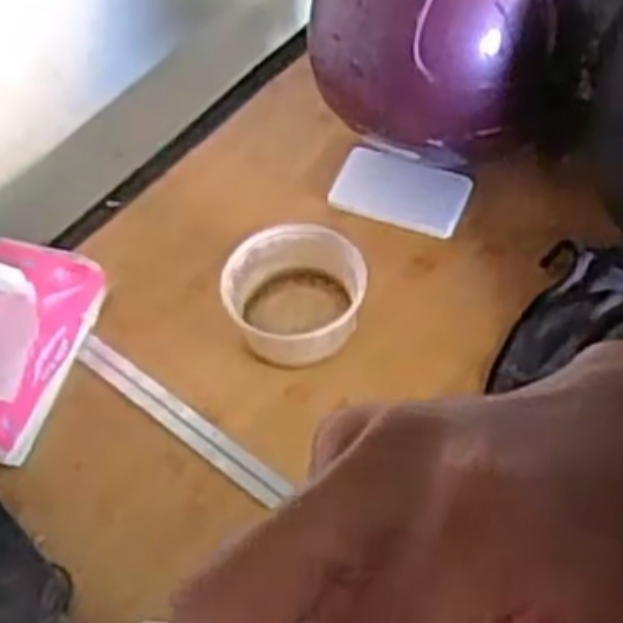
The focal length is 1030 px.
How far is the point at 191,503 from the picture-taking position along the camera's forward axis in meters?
0.807

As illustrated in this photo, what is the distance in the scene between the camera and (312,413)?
841 mm

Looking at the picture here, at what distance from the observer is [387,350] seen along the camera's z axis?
87.7 centimetres

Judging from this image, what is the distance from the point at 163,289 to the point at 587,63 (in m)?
0.433

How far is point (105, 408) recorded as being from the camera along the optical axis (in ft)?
2.815

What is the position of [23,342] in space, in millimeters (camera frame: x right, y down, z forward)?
(-222, 21, 835)

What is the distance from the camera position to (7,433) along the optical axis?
816 mm

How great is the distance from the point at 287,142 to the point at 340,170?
82 millimetres

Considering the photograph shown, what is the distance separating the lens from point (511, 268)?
0.890m

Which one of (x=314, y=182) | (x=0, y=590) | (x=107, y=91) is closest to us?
(x=0, y=590)

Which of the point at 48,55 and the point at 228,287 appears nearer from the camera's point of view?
the point at 228,287

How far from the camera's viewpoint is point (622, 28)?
31.32 inches

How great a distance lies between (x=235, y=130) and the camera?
1012 mm

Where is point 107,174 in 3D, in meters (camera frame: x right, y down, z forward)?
(-0.216, -0.149, 1.120)

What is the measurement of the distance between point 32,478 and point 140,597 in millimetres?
128

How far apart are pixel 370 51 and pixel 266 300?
0.741 feet

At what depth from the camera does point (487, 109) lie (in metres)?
0.820

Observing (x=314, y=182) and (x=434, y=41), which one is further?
(x=314, y=182)

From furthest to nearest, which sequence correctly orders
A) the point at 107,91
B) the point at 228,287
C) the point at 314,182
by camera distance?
the point at 107,91 → the point at 314,182 → the point at 228,287

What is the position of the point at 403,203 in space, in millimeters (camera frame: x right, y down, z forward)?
(84, -99, 939)

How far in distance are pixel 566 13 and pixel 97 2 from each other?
467mm

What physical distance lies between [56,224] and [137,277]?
0.549 feet
